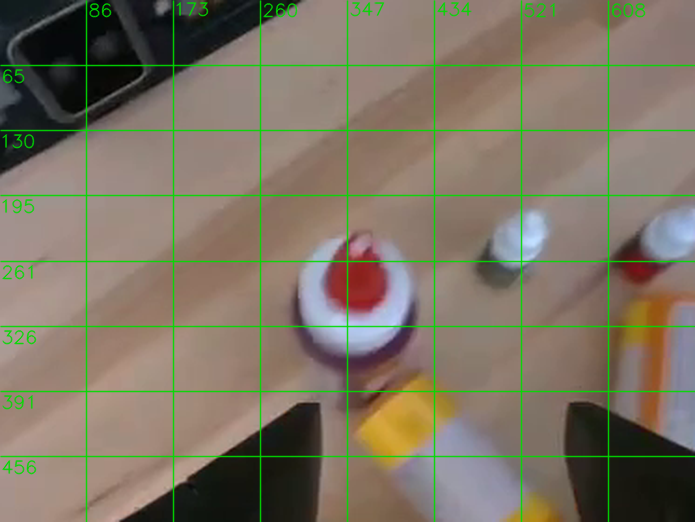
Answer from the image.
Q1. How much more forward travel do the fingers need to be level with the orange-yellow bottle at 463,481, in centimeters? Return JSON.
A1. {"estimate_cm": 7.1}

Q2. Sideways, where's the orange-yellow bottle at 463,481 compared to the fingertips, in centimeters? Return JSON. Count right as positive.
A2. {"right_cm": 0.9}

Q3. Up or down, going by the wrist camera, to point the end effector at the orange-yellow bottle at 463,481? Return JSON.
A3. {"estimate": "down"}

